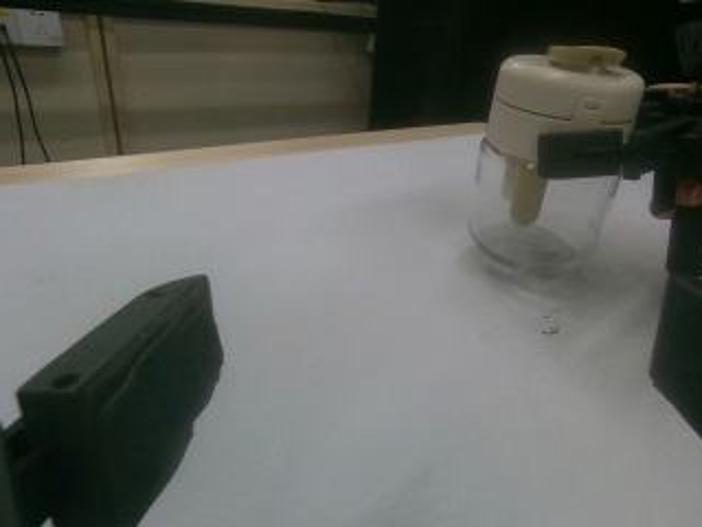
Does point 297,391 or the jar near 551,214 sit farther from the camera? jar near 551,214
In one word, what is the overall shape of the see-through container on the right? Cylindrical
Report the depth value at point 255,477. In inches, please. Digits only. 6.5
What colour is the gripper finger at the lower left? Black or very dark
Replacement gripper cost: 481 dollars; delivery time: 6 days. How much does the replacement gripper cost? The replacement gripper costs 481 dollars.
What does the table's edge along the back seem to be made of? Light wood
